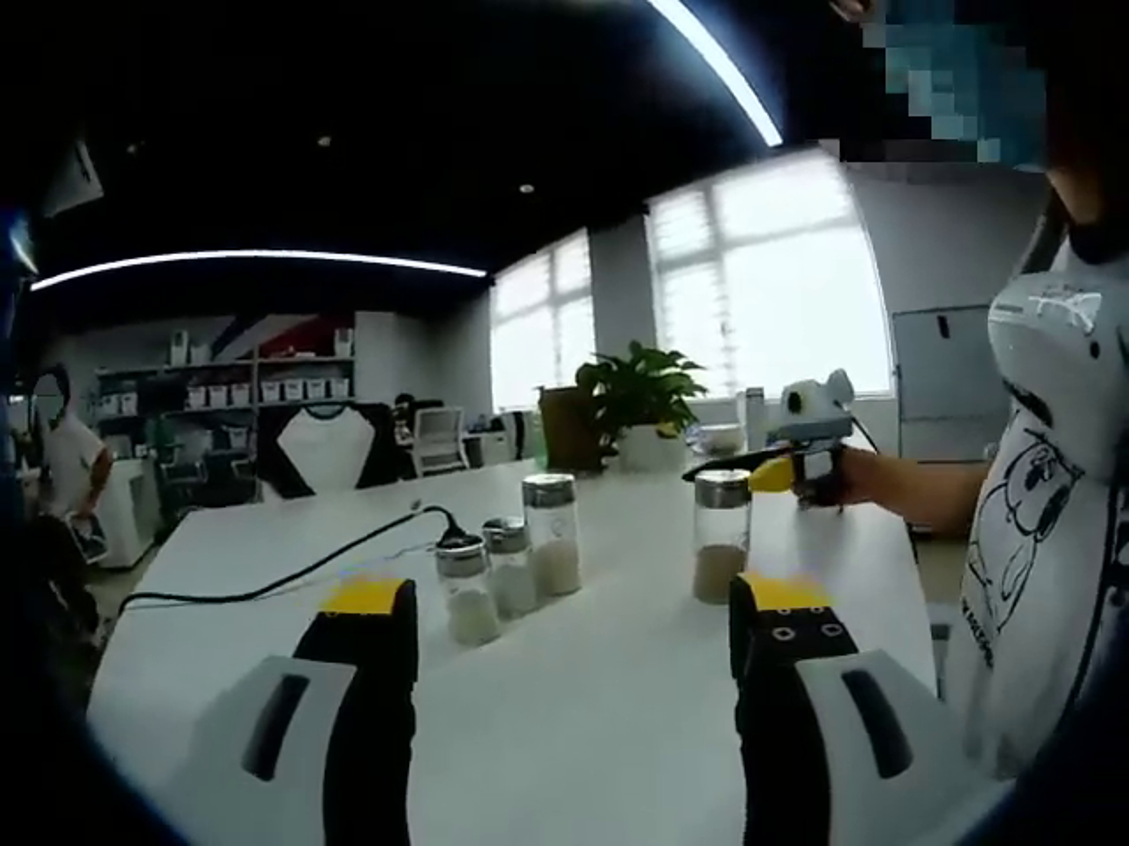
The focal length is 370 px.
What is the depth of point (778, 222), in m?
2.064
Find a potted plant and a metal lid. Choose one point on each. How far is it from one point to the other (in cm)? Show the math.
Potted plant: at (641, 392), depth ~ 103.2 cm
Metal lid: at (547, 489), depth ~ 35.5 cm
Offset across the image ~ 25.3 cm
Depth offset = 103.2 - 35.5 = 67.7 cm
Total distance = sqrt(offset across the image**2 + depth offset**2) = sqrt(25.3**2 + 67.7**2) = 72.3 cm
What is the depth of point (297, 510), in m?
0.669
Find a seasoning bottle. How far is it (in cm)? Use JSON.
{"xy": [724, 497], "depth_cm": 29.9}
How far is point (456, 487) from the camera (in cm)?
95.4
